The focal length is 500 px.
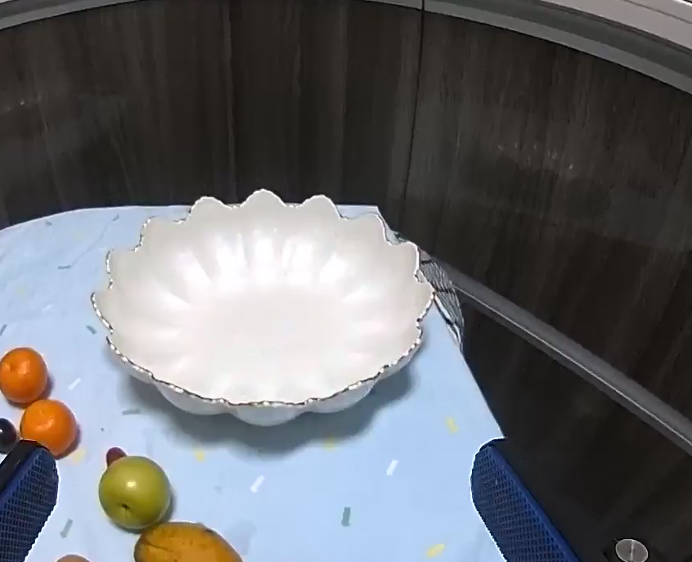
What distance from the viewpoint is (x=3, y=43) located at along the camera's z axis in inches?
19.88

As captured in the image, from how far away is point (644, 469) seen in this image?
0.521 m

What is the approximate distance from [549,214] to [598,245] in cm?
6.4

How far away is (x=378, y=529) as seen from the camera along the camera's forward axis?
0.309 m

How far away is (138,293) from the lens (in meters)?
0.436

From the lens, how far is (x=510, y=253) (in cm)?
57.6

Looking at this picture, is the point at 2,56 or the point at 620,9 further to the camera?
the point at 2,56

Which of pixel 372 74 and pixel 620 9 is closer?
pixel 620 9

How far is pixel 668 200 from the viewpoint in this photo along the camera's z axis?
1.343ft

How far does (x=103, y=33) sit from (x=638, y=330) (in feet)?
2.603

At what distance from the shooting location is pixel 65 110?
0.624m

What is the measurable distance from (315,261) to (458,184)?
0.672ft

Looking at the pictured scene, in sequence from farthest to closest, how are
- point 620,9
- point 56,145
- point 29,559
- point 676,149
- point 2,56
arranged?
1. point 56,145
2. point 2,56
3. point 676,149
4. point 620,9
5. point 29,559

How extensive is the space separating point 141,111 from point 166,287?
15.81 inches

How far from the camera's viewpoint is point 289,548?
0.960ft

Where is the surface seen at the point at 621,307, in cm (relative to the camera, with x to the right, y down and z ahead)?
(30.2, 2.6, 49.1)

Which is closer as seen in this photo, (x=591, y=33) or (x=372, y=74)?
(x=591, y=33)

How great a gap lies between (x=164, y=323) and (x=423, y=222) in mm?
361

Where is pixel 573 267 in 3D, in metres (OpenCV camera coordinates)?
(0.253, -0.016, 0.518)

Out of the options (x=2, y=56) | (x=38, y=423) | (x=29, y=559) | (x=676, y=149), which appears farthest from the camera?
(x=2, y=56)

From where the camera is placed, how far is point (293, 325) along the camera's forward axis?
0.461 metres

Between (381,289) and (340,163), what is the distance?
0.301 meters

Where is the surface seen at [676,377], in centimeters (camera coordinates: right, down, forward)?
(36.9, 10.0, 46.3)
